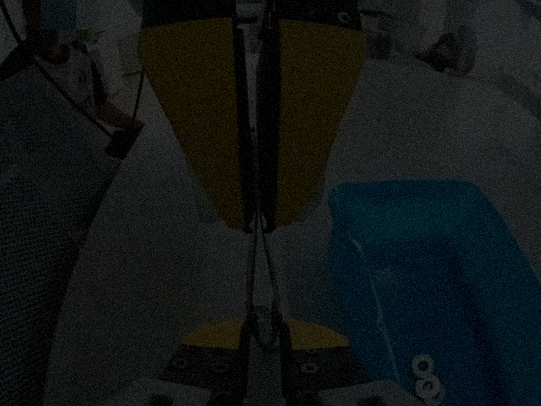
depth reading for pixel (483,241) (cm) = 14
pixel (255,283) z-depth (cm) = 16
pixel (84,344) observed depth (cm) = 12
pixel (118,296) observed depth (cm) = 14
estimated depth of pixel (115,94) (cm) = 259
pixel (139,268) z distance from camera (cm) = 16
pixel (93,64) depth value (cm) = 61
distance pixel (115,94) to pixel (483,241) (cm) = 347
